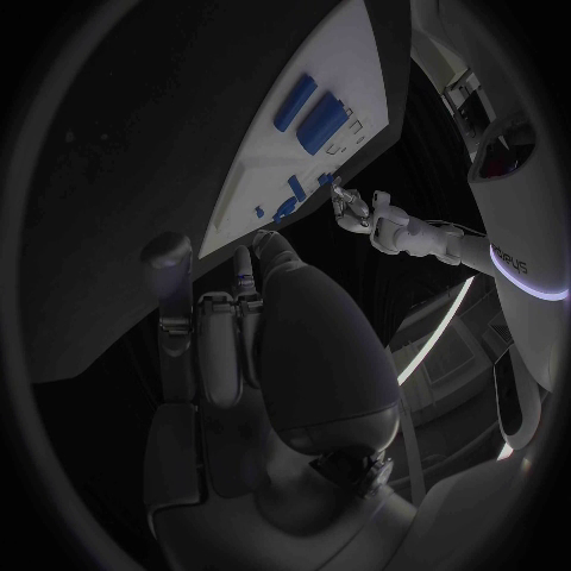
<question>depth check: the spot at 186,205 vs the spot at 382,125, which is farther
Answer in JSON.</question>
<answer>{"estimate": "spot at 382,125"}</answer>
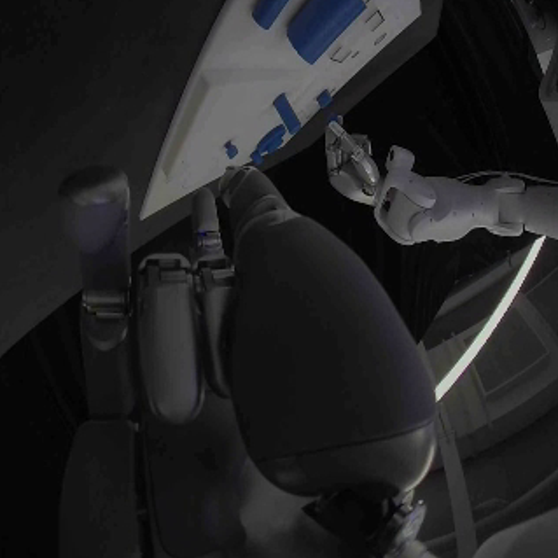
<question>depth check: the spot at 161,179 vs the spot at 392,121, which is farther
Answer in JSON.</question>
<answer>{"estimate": "spot at 392,121"}</answer>
